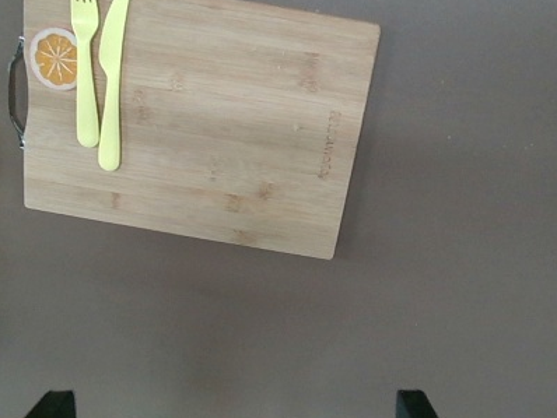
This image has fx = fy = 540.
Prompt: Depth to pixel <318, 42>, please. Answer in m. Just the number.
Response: 0.492

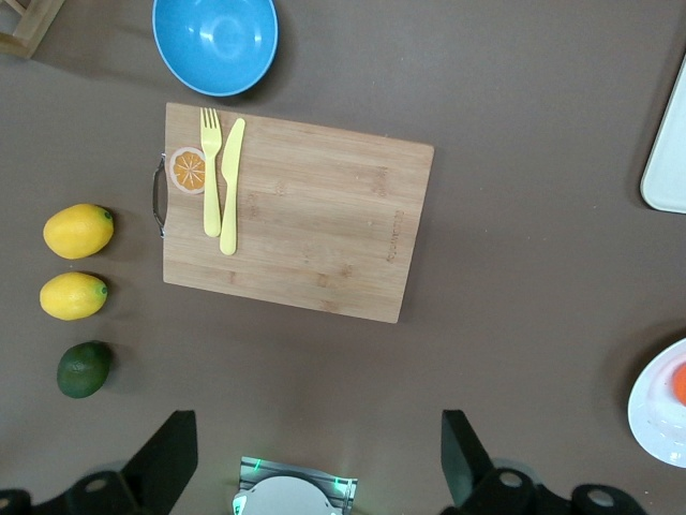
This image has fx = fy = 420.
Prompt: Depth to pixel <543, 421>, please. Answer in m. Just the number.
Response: 0.612

